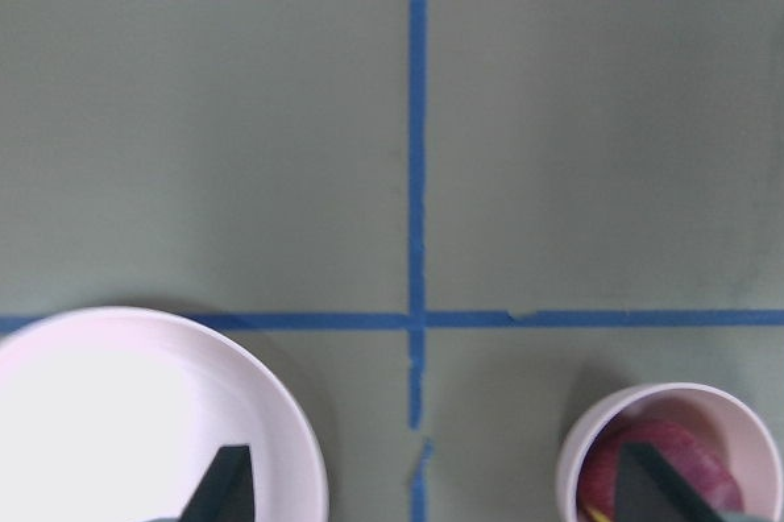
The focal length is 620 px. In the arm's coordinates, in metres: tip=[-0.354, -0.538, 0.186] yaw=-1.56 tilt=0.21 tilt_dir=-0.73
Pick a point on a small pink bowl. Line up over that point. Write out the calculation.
Small pink bowl: at (716, 415)
Spot straight below the gripper: (368, 366)
Gap right in the picture ≈ 0.193 m
Gap up in the picture ≈ -0.030 m
Picture right, in the arm's axes = (cos(yaw), sin(yaw)) = (cos(-1.56), sin(-1.56)) = (0.011, -1.000)
Picture up, in the arm's axes = (-sin(yaw), cos(yaw)) = (1.000, 0.011)
Move = gap right * picture right + gap up * picture up = 0.193 * (0.011, -1.000) + (-0.030) * (1.000, 0.011) = (-0.028, -0.193) m
Target = tip + move = (-0.354, -0.538) + (-0.028, -0.193) = (-0.382, -0.731) m
Distance to move = sqrt((-0.028)^2 + (-0.193)^2) = 0.195 m
Already lined up (within 0.02 m)? 0.195 >= 0.02, so no
